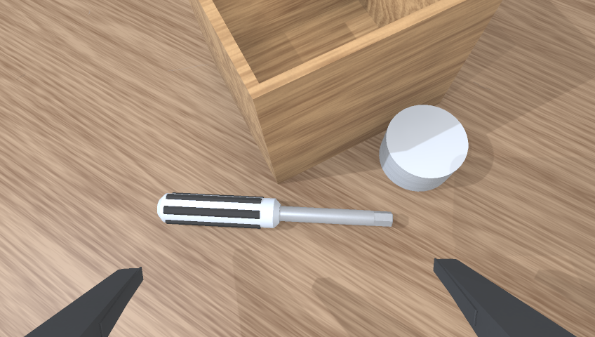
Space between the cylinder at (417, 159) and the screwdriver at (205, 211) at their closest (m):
0.019
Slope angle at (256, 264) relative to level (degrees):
0
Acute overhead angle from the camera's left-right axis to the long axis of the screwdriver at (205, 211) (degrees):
4
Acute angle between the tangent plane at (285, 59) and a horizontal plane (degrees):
0
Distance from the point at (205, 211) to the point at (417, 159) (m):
0.116
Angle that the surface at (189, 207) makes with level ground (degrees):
6
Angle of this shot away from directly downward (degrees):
21
